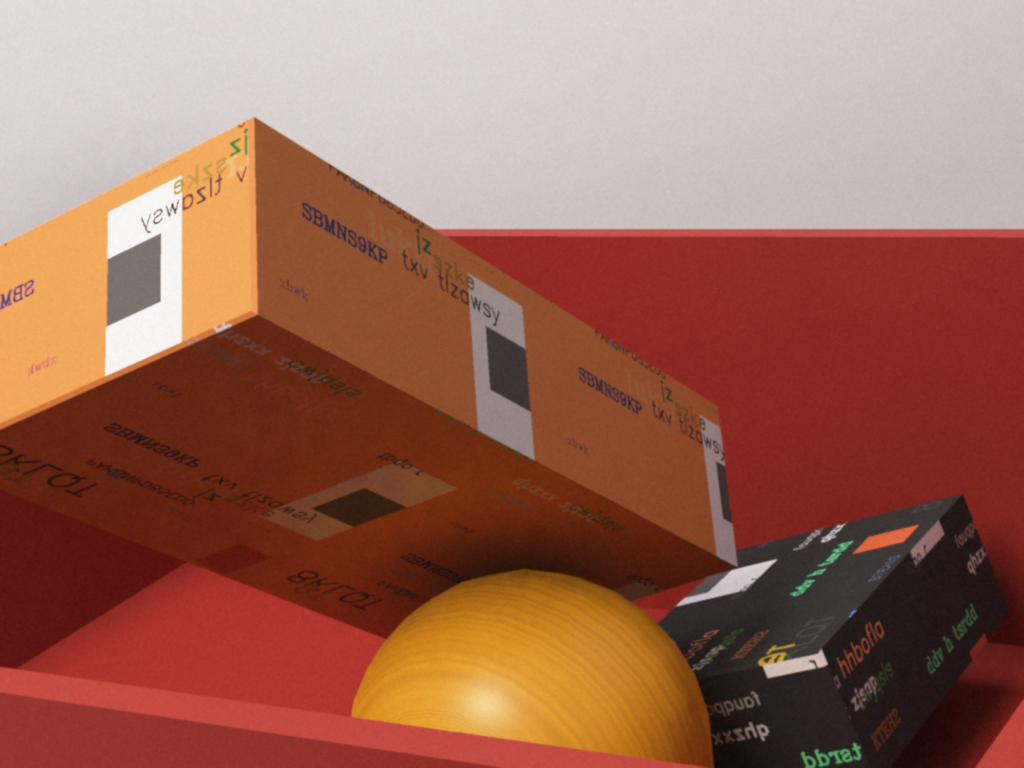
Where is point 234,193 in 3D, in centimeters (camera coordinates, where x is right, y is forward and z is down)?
(-5.1, 39.8, -3.5)

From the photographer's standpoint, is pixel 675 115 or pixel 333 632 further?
pixel 675 115

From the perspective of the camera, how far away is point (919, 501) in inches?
23.63

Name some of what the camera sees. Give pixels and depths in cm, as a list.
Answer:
- box (839, 637): 49.6 cm

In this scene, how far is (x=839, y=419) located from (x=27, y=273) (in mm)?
260

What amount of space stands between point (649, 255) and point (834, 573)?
0.120 m

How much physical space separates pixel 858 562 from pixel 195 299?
217 mm

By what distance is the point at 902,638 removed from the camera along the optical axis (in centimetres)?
52.0

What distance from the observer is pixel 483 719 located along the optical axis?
45.1cm

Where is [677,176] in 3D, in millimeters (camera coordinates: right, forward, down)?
(90, 1182, -113)

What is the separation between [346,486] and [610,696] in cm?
7.1

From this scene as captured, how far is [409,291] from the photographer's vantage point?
428mm

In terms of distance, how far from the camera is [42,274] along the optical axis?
424 mm

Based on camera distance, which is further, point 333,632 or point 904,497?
point 333,632

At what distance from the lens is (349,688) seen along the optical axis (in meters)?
0.633

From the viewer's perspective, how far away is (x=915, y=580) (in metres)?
0.533

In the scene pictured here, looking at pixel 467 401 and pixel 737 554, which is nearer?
pixel 467 401

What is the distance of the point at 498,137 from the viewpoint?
1.182 metres
